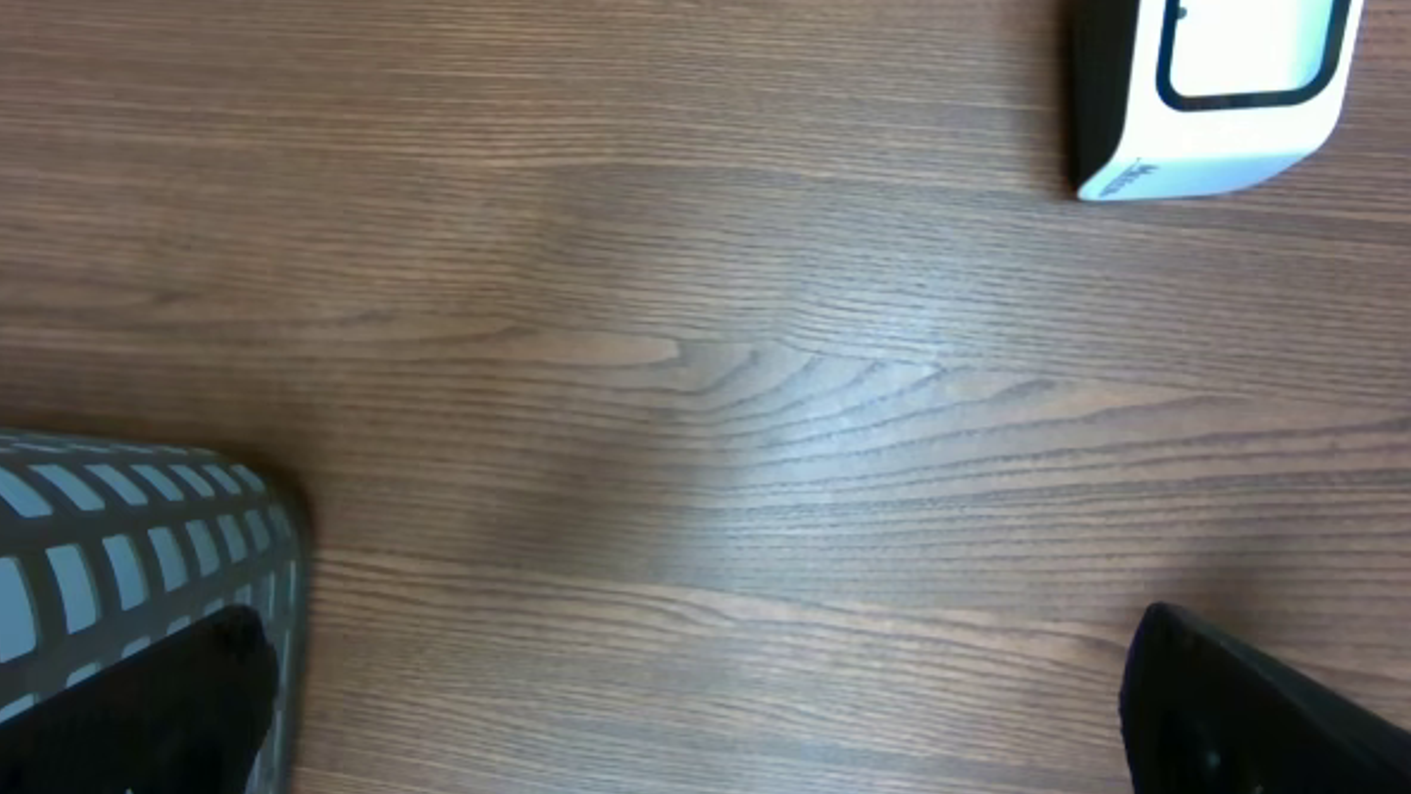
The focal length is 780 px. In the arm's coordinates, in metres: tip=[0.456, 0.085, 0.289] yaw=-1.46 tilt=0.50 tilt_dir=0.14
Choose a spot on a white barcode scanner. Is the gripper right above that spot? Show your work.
White barcode scanner: at (1216, 27)
Spot straight below the gripper: (657, 472)
Error right in the image ≈ 0.225 m
Error up in the image ≈ 0.188 m
Image right, in the arm's axes = (cos(yaw), sin(yaw)) = (cos(-1.46), sin(-1.46)) = (0.111, -0.994)
Image up, in the arm's axes = (-sin(yaw), cos(yaw)) = (0.994, 0.111)
Move = error right * image right + error up * image up = 0.225 * (0.111, -0.994) + 0.188 * (0.994, 0.111) = (0.212, -0.203) m
Target = tip + move = (0.456, 0.085) + (0.212, -0.203) = (0.668, -0.118) m
Length of the move = sqrt(0.212^2 + (-0.203)^2) = 0.294 m
Lined up (within 0.02 m)? 0.294 >= 0.02, so no
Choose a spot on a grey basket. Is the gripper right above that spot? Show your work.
Grey basket: at (72, 542)
Spot straight below the gripper: (657, 472)
Error right in the image ≈ -0.155 m
Error up in the image ≈ -0.007 m
Image right, in the arm's axes = (cos(yaw), sin(yaw)) = (cos(-1.46), sin(-1.46)) = (0.111, -0.994)
Image up, in the arm's axes = (-sin(yaw), cos(yaw)) = (0.994, 0.111)
Move = error right * image right + error up * image up = -0.155 * (0.111, -0.994) + (-0.007) * (0.994, 0.111) = (-0.024, 0.153) m
Target = tip + move = (0.456, 0.085) + (-0.024, 0.153) = (0.432, 0.238) m
Length of the move = sqrt((-0.024)^2 + 0.153^2) = 0.155 m
Lined up (within 0.02 m)? 0.155 >= 0.02, so no
